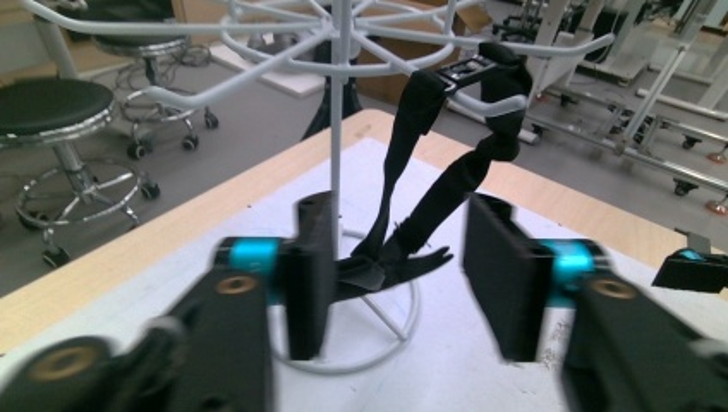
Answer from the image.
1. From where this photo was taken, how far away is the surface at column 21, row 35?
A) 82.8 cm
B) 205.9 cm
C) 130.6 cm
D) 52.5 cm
C)
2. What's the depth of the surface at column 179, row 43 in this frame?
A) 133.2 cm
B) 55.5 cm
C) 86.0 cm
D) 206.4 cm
A)
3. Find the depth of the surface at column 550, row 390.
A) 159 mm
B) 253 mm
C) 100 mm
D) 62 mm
B)
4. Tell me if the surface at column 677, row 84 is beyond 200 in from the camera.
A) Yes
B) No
B)
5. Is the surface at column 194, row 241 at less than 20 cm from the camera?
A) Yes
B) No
B)
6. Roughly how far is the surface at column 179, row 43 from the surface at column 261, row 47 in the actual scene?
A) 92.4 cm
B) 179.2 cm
A)
